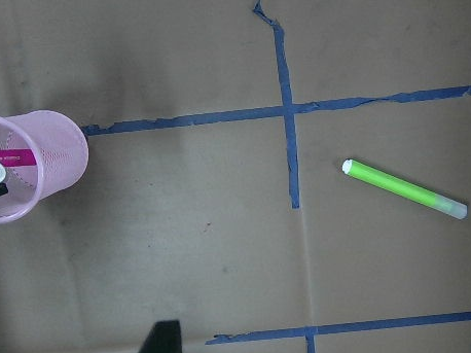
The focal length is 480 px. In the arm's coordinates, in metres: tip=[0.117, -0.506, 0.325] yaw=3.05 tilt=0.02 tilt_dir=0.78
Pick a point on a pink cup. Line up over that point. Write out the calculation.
Pink cup: pixel (45, 133)
Going straight down, the gripper lands at: (306, 178)
Error right in the picture ≈ -0.228 m
Error up in the picture ≈ 0.053 m
Picture right, in the arm's axes = (cos(yaw), sin(yaw)) = (cos(3.05), sin(3.05)) = (-0.996, 0.091)
Picture up, in the arm's axes = (-sin(yaw), cos(yaw)) = (-0.091, -0.996)
Move = error right × picture right + error up × picture up = -0.228 × (-0.996, 0.091) + 0.053 × (-0.091, -0.996) = (0.222, -0.074) m
Goal = tip + move = (0.117, -0.506) + (0.222, -0.074) = (0.339, -0.580) m
Length of the move = √(0.222² + (-0.074)²) = 0.234 m
Lined up before moving (within 0.02 m)? 0.234 ≥ 0.02, so no
